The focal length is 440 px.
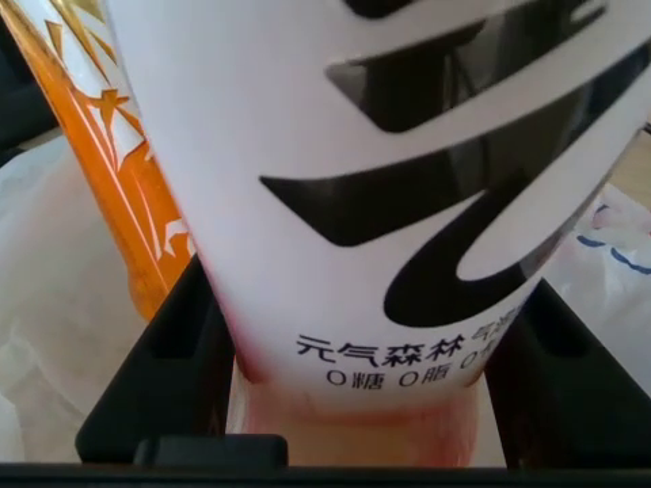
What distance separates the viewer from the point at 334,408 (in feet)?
0.266

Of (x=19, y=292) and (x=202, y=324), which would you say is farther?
(x=19, y=292)

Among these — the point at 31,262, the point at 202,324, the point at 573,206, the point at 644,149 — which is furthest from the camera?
the point at 644,149

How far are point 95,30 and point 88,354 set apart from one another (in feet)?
0.382

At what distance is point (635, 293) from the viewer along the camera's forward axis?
134 millimetres

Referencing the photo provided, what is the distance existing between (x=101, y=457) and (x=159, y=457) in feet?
0.035

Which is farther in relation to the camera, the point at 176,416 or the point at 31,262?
the point at 31,262

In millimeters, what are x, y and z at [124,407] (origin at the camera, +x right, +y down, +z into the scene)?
(-32, 26, 70)

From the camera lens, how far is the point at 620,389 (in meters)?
0.072

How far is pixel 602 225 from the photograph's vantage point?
152 millimetres

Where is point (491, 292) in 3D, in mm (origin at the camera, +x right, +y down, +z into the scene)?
(23, 7, 62)

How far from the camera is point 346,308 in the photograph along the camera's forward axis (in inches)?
2.41

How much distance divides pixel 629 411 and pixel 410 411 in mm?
35

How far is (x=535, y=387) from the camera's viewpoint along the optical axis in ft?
0.247

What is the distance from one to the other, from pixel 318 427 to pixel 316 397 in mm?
12

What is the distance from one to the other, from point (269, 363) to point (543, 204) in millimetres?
51

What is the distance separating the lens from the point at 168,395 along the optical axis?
0.238 ft

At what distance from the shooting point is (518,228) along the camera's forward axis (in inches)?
2.13

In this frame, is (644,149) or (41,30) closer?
(41,30)

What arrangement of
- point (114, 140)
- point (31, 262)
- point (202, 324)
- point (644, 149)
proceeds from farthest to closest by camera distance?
point (644, 149) > point (31, 262) > point (114, 140) > point (202, 324)

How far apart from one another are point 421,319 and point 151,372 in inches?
1.86

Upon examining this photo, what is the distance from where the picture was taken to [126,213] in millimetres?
136

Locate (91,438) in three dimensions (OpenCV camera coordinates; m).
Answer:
(-0.035, 0.029, 0.065)
